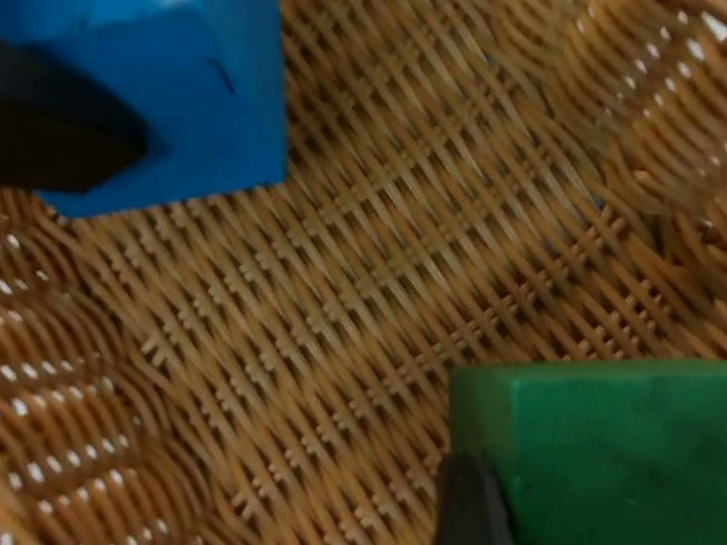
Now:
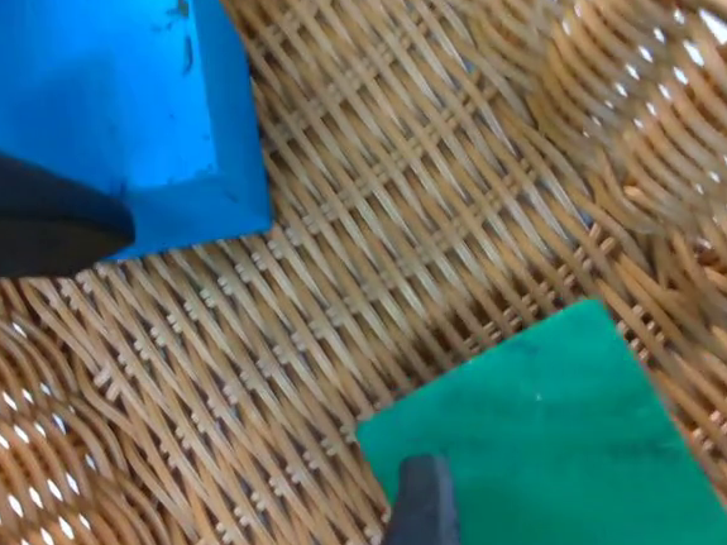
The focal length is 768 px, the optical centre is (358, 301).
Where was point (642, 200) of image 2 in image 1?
[650, 183]
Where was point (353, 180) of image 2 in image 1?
[381, 164]
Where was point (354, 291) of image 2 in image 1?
[382, 265]
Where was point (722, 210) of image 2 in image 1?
[723, 192]
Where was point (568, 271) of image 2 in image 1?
[581, 248]
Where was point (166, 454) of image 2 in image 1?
[207, 415]
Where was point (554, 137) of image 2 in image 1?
[569, 125]
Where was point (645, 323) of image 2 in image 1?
[652, 296]
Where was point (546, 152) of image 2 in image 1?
[562, 139]
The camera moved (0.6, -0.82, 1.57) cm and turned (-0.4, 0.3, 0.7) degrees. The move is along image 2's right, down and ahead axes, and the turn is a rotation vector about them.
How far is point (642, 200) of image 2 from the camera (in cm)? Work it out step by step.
Same point in image 1: (650, 183)
Lens distortion: small
Corrected for the turn = (650, 183) rotated by (0.4, -0.3, -0.7) degrees = (644, 174)
Shift in y = 174 - 200 = -26 px
Pixels from centre = 174 - 301 = -127 px
Depth = (focal length * move down - pixels from centre * move ahead) / shift = (768 * (-0.82) - (-127) * 1.57) / (-26) = (-629.76 - (-199.39)) / (-26) = -430.37 / (-26) = 16.6 cm
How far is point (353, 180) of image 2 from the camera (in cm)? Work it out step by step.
Same point in image 1: (381, 164)
Lens distortion: small
Corrected for the turn = (381, 164) rotated by (0.4, -0.3, -0.7) degrees = (375, 158)
Shift in x = 375 - 353 = 22 px
Pixels from centre = 375 - 358 = 17 px
Depth = (focal length * move right - pixels from centre * move ahead) / shift = (768 * 0.6 - 17 * 1.57) / 22 = (460.8 - 26.69) / 22 = 434.11 / 22 = 19.7 cm
